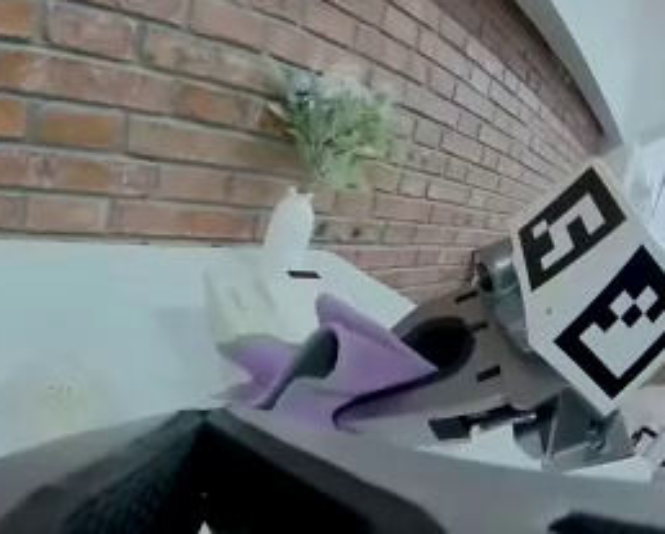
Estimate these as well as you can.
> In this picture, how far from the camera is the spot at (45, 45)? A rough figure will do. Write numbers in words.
Thirty-one centimetres
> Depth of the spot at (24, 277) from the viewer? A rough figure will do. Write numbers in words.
Thirty-two centimetres
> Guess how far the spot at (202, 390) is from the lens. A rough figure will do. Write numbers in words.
Thirty centimetres
